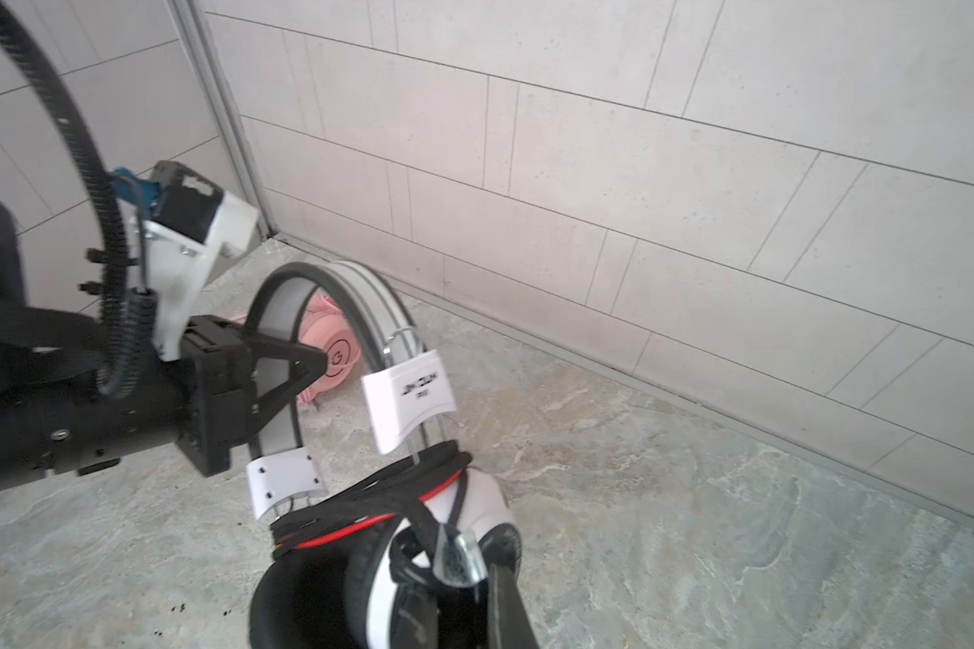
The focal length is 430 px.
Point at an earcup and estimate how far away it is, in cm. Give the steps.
Position in the image: (369, 553)
Opposite edges: (353, 637), (376, 525)
Size in the image = √((376 - 353)² + (637 - 525)²) = 114 px
Physical size ≈ 5.4 cm
Depth = focal length × physical size / size in the image = 430 × 5.4 / 114 = 20.4 cm
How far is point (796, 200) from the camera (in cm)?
42.1
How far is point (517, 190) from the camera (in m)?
0.564
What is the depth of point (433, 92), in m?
0.535
